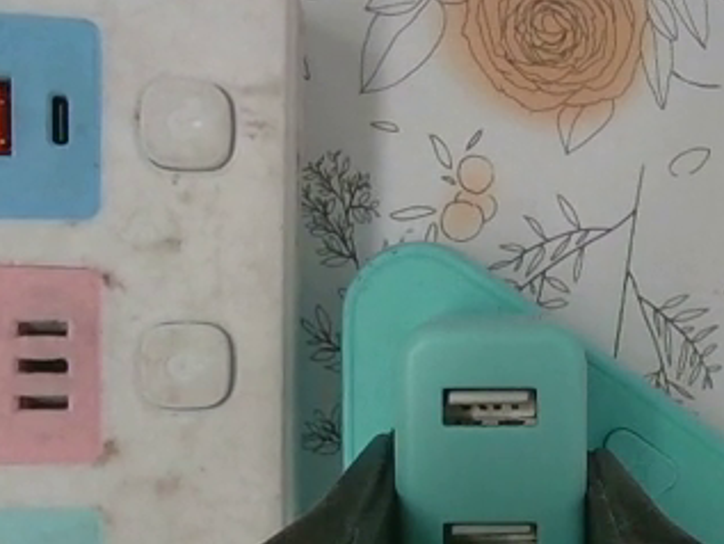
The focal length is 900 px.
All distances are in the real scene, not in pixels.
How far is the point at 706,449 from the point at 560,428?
5.8 cm

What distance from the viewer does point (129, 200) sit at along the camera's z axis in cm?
16.4

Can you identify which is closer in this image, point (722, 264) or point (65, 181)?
point (65, 181)

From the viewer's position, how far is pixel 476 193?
198 mm

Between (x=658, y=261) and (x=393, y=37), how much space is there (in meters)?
0.08

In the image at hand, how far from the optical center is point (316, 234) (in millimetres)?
196

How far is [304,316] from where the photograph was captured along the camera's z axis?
0.20 m

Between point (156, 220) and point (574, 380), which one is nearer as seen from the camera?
point (574, 380)

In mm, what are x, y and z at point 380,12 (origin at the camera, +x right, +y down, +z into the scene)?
(5, -55, 198)

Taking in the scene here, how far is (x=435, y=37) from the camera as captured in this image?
0.20 meters

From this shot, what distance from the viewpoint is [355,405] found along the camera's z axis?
6.46 inches

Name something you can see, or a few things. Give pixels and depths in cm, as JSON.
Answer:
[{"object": "teal USB plug", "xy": [492, 403], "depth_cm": 11.7}]

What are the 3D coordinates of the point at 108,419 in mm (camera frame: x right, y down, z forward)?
(-43, 26, 163)

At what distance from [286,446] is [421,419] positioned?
0.05 metres

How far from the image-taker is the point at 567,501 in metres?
0.12

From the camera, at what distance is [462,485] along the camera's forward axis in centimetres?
11.6

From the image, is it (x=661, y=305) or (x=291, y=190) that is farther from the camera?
(x=661, y=305)

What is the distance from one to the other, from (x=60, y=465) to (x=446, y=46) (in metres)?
0.11
